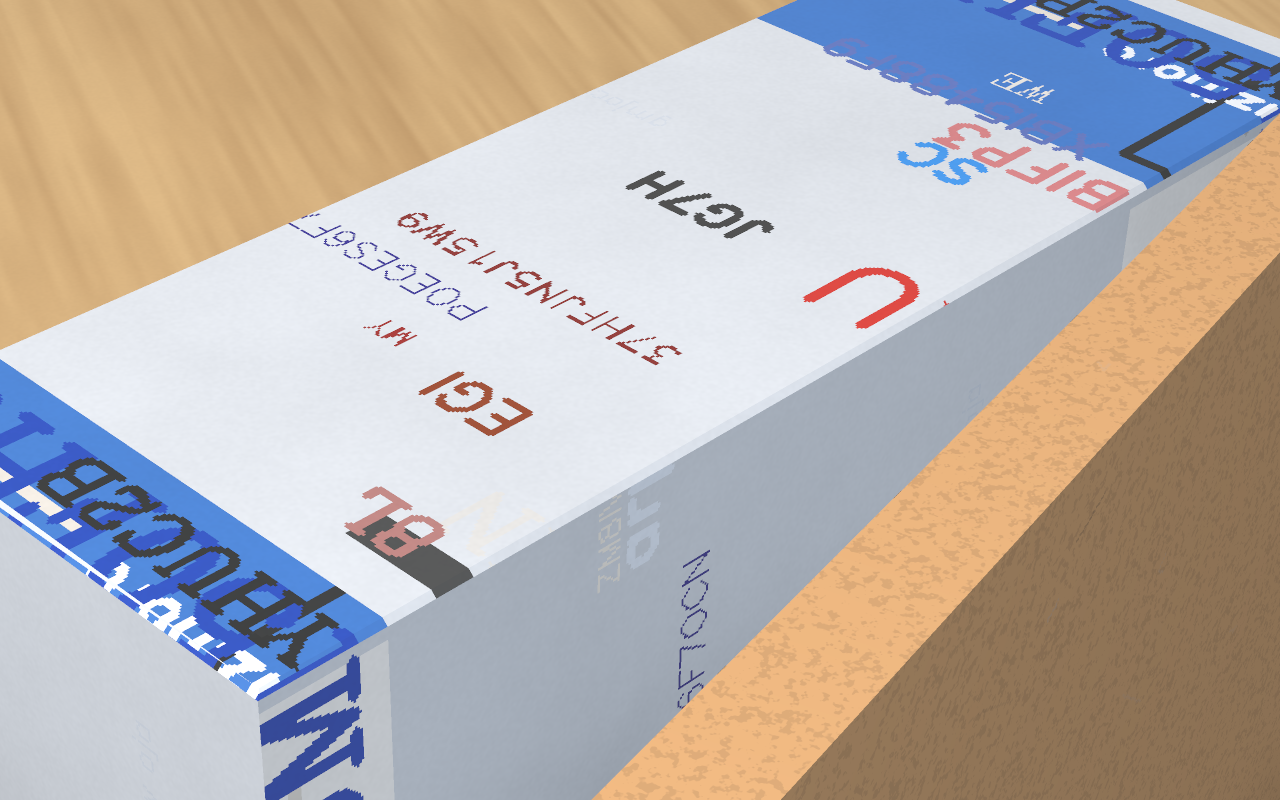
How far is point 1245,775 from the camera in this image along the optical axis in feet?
0.994

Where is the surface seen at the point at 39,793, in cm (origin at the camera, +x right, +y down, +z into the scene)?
(-7.3, 4.8, 31.7)

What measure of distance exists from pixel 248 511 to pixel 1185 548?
0.106 m

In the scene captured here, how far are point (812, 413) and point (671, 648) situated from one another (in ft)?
0.111

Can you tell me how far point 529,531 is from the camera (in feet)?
0.957

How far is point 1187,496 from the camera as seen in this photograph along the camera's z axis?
24.2 centimetres

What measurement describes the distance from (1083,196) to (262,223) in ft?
0.590

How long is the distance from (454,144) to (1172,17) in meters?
0.157

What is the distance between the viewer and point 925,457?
0.348m

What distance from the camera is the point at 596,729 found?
316 millimetres

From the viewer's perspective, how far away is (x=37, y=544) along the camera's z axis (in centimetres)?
29.0

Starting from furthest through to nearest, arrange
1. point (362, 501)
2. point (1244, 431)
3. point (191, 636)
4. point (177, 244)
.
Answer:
point (177, 244) > point (362, 501) > point (191, 636) > point (1244, 431)

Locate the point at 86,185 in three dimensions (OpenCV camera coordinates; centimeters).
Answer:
(-10.4, -4.0, 49.3)

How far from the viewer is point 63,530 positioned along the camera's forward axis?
29.0cm

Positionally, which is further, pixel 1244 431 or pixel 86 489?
pixel 86 489

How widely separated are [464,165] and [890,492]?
7.5 cm

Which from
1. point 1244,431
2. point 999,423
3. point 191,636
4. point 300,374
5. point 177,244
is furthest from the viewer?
point 177,244

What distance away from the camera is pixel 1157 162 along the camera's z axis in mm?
368

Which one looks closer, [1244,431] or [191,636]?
[1244,431]

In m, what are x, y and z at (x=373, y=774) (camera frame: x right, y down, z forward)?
(-0.029, 0.041, 0.287)

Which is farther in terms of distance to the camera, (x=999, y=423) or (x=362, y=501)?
(x=362, y=501)

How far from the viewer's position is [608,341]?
0.325m

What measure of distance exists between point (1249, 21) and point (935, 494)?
0.383 meters
